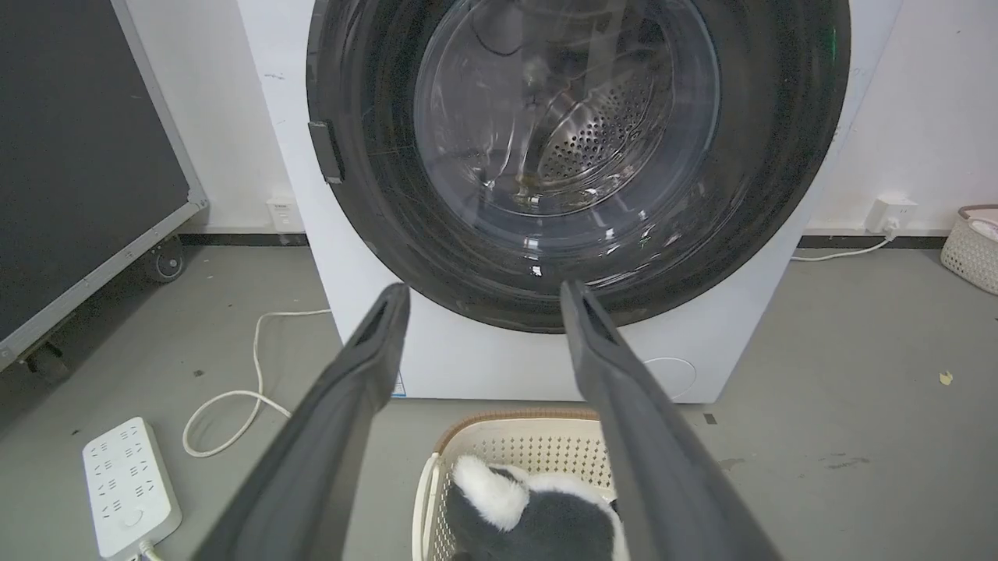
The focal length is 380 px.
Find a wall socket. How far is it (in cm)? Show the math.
Location: (892, 207)
Edge pixels: (881, 233), (899, 197)
Apparent span = sqrt((899 - 881)^2 + (233 - 197)^2) = 40 px
Real span ≈ 10.2 cm
Distance = focal length * real span / apparent span = 380 * 10.2 / 40 = 96.9 cm
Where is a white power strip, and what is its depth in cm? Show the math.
Location: (133, 501)
Edge pixels: (90, 503), (168, 476)
Apparent span = sqrt((168 - 90)^2 + (503 - 476)^2) = 83 px
Real span ≈ 11.2 cm
Distance = focal length * real span / apparent span = 380 * 11.2 / 83 = 51.3 cm
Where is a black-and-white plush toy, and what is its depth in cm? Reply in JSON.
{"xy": [525, 516], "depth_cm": 41.9}
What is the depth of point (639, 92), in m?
0.401
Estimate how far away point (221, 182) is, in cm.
105.4
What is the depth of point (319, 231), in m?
0.465
